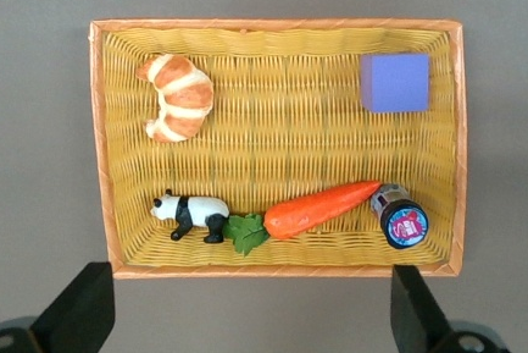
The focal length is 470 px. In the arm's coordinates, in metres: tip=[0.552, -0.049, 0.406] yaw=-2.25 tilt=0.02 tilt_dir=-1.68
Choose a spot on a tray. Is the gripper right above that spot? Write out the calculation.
Tray: pixel (290, 132)
Where the gripper would land: (269, 139)
Offset right in the image ≈ 0.027 m
Offset up in the image ≈ 0.009 m
Image right, in the arm's axes = (cos(yaw), sin(yaw)) = (cos(-2.25), sin(-2.25)) = (-0.628, -0.778)
Image up, in the arm's axes = (-sin(yaw), cos(yaw)) = (0.778, -0.628)
Move = offset right × image right + offset up × image up = 0.027 × (-0.628, -0.778) + 0.009 × (0.778, -0.628) = (-0.010, -0.027) m
Goal = tip + move = (0.552, -0.049) + (-0.010, -0.027) = (0.542, -0.076) m
Length of the move = √((-0.010)² + (-0.027)²) = 0.029 m
Lined up (within 0.02 m)? 0.029 ≥ 0.02, so no
